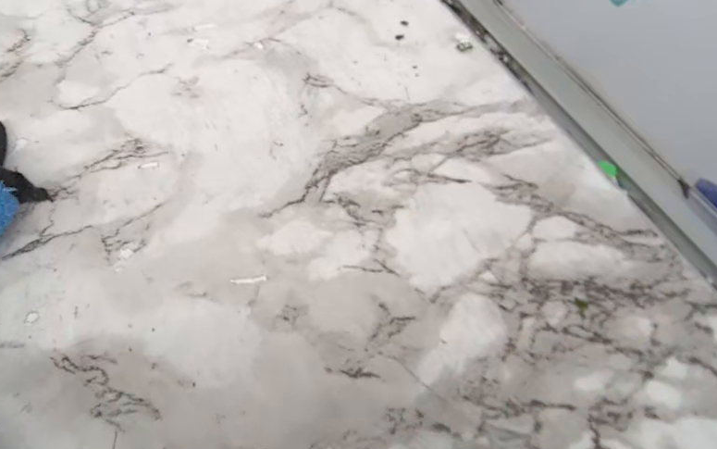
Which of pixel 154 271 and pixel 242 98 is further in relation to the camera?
pixel 242 98

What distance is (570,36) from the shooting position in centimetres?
37.5

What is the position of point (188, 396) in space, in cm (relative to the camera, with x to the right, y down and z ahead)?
(-5.4, 5.1, 19.1)

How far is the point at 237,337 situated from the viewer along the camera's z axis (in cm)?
20.5

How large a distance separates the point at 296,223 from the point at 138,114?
0.294 ft

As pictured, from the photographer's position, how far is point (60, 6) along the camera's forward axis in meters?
0.304

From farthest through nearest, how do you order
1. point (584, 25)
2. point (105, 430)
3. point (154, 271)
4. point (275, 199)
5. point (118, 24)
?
1. point (584, 25)
2. point (118, 24)
3. point (275, 199)
4. point (154, 271)
5. point (105, 430)

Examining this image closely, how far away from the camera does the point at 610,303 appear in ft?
0.771

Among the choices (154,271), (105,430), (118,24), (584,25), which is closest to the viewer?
(105,430)

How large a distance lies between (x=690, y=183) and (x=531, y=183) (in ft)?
0.354

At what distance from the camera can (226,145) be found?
257mm

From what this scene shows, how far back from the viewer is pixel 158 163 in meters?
0.246

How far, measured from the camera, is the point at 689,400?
8.53 inches

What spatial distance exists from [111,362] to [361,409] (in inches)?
3.19

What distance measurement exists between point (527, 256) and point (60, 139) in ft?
0.629

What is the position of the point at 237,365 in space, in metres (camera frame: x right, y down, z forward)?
(-0.040, 0.043, 0.199)

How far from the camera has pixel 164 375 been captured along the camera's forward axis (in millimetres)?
193

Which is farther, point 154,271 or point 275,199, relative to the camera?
point 275,199

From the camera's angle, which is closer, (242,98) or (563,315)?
(563,315)

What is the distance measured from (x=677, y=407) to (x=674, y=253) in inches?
2.39

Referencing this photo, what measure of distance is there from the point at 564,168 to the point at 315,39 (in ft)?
0.413

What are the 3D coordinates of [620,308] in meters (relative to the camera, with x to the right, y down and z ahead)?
(0.085, 0.026, 0.234)

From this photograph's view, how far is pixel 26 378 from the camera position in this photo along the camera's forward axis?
0.185 m
